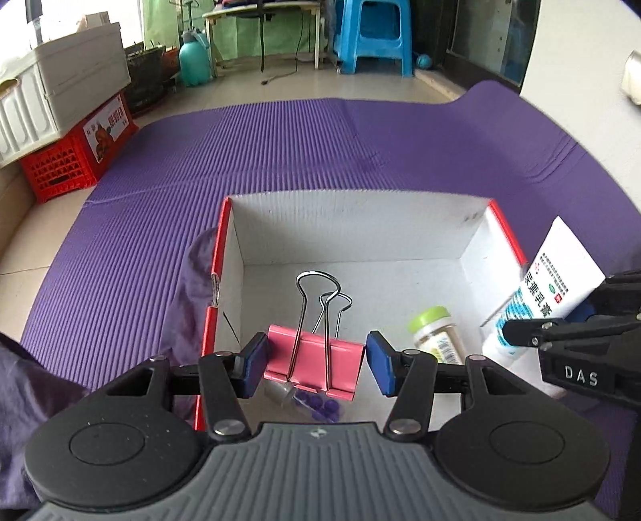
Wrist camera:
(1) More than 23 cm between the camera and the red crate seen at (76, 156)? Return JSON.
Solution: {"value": true}
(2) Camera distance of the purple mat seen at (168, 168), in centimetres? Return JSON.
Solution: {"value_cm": 54.7}
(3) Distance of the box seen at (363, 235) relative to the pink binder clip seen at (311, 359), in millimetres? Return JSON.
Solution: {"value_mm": 200}
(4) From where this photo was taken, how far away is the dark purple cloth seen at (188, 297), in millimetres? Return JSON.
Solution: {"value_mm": 328}
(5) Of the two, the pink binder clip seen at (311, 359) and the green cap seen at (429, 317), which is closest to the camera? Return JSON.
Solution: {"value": "pink binder clip"}
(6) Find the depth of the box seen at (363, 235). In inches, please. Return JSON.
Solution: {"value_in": 12.4}
